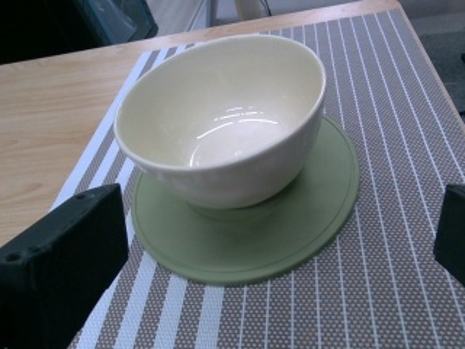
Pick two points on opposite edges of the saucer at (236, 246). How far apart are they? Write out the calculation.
Real size ≈ 14.1 cm
Edges: (144, 245), (357, 178)
Apparent size = √((357 − 144)² + (245 − 178)²) = 223 px
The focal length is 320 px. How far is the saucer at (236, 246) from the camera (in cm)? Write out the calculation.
Depth = focal length × real size ÷ apparent size = 320 × 14.1 ÷ 223 = 20.2 cm
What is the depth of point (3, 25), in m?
1.190
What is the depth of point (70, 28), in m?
1.282
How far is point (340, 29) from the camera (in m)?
0.333
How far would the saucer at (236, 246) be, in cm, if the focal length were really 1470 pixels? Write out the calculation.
Depth = focal length × real size ÷ apparent size = 1470 × 14.1 ÷ 223 = 92.9 cm
